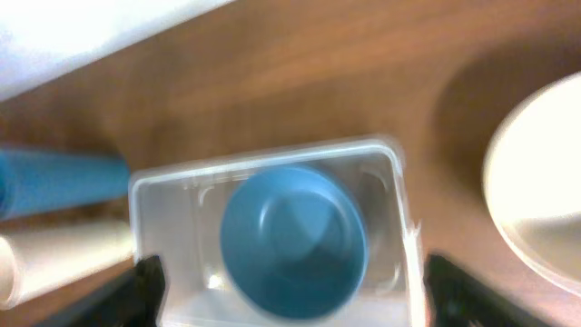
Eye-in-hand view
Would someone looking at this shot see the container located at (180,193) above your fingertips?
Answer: yes
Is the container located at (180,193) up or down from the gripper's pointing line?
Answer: down
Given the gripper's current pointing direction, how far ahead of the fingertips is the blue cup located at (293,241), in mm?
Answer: 221 mm
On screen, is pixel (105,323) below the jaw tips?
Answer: yes
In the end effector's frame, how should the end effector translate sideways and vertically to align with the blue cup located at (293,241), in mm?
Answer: right: 6 mm; down: 170 mm
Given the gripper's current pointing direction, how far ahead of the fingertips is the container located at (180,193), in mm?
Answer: 293 mm
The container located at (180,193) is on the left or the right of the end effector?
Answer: left
